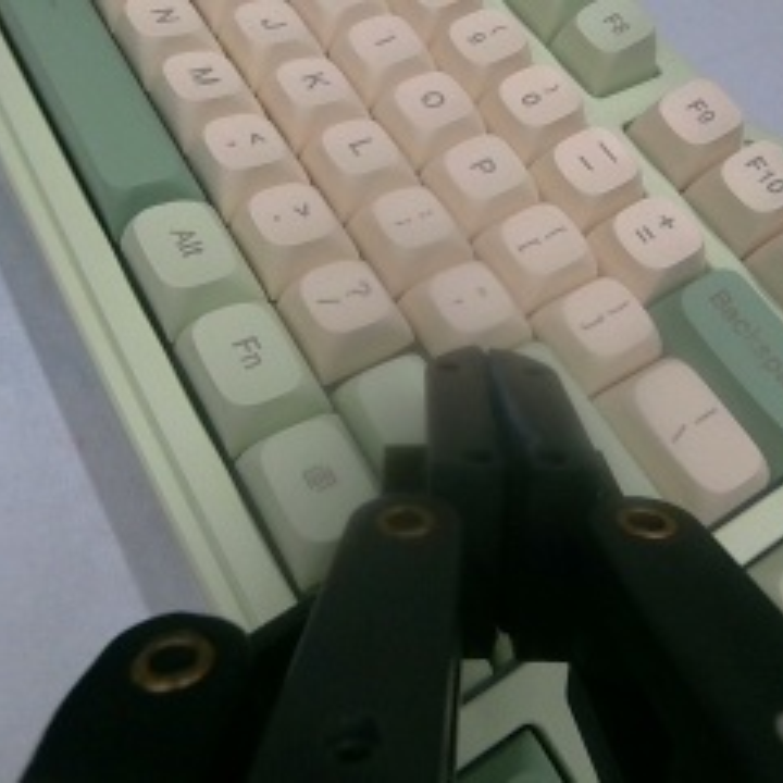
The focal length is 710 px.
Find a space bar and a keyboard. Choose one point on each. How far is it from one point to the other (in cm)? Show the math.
Space bar: pixel (125, 161), depth: about 12.5 cm
Keyboard: pixel (347, 187), depth: about 12.9 cm
Offset across the image: about 3.9 cm
Depth offset = 12.9 - 12.5 = 0.4 cm
Total distance = sqrt(offset across the image^2 + depth offset^2) = sqrt(3.9^2 + 0.4^2) = 3.9 cm
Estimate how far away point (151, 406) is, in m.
0.11
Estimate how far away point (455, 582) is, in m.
0.06
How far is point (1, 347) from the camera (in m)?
0.13
